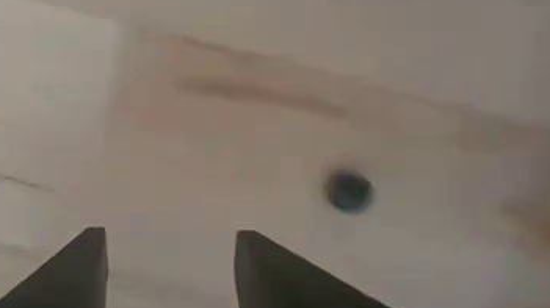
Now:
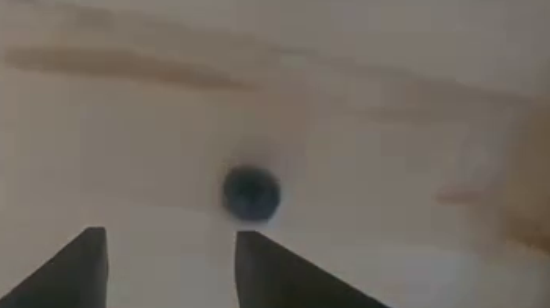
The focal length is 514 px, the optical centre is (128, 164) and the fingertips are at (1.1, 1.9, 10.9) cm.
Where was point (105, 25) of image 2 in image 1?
[252, 64]
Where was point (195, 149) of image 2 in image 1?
[308, 156]
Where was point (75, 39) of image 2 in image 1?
[230, 73]
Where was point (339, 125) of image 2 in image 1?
[420, 145]
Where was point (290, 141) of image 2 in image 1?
[381, 157]
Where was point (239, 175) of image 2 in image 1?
[339, 177]
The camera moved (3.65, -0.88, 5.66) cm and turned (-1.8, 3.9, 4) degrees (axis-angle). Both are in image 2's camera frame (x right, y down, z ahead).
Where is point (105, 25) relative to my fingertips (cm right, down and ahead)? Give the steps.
Match in image 1: (252, 64)
Lens distortion: small
Corrected for the turn = (252, 64) rotated by (1.8, -3.9, -4) degrees = (209, 41)
Parallax in x = 209 − 105 = 104 px
Pixels from centre = 209 − 128 = 81 px
Depth = (focal length × move right − pixels from centre × move ahead) ÷ parallax = (514 × 3.65 − 81 × 5.66) ÷ 104 = (1876.1 − 458.46) ÷ 104 = 1417.64 ÷ 104 = 13.6 cm
Right of the camera = (x − centre x) × depth ÷ focal length = (105 − 128) × 13.6 ÷ 514 = -0.6 cm
Down from the camera = (y − centre y) × depth ÷ focal length = (25 − 164) × 13.6 ÷ 514 = -3.7 cm
From the fingertips = (right, down, depth) − fingertips = (-0.6, -3.7, 13.6) − (1.1, 1.9, 10.9) = (-1.7, -5.6, 2.7) cm
Is that point where the fingertips would close? no
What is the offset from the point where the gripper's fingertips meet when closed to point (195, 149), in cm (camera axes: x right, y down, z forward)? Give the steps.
Match in image 1: (308, 156)
Lens distortion: small
Corrected for the turn = (308, 156) rotated by (1.8, -3.9, -4) degrees = (268, 129)
Parallax in x = 268 − 195 = 73 px
Pixels from centre = 268 − 128 = 140 px
Depth = (focal length × move right − pixels from centre × move ahead) ÷ parallax = (514 × 3.65 − 140 × 5.66) ÷ 73 = (1876.1 − 792.4) ÷ 73 = 1083.7 ÷ 73 = 14.8 cm
Right of the camera = (x − centre x) × depth ÷ focal length = (195 − 128) × 14.8 ÷ 514 = 1.9 cm
Down from the camera = (y − centre y) × depth ÷ focal length = (149 − 164) × 14.8 ÷ 514 = -0.4 cm
From the fingertips = (right, down, depth) − fingertips = (1.9, -0.4, 14.8) − (1.1, 1.9, 10.9) = (0.8, -2.3, 3.9) cm
Is that point where the fingertips would close? no
